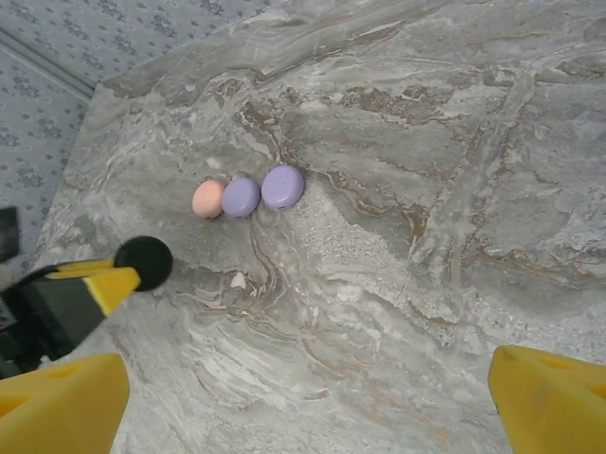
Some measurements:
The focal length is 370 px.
gripper tip distance to the peach-pink disc at (207,198):
382mm
gripper lateral delta to the lilac disc at (240,196):
left 72mm
sensor-to-lilac disc at (240,196) distance:
421mm
